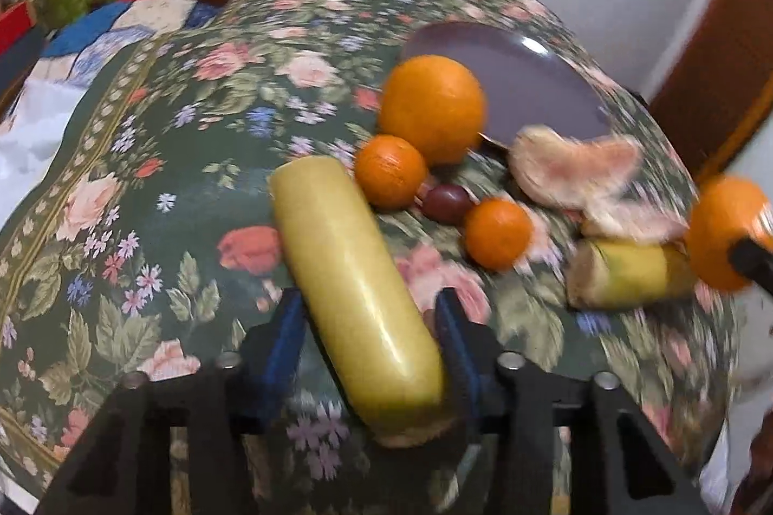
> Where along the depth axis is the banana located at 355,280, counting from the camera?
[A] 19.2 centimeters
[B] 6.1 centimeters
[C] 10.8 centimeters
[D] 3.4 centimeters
[C]
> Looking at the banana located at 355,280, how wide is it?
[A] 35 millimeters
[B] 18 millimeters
[A]
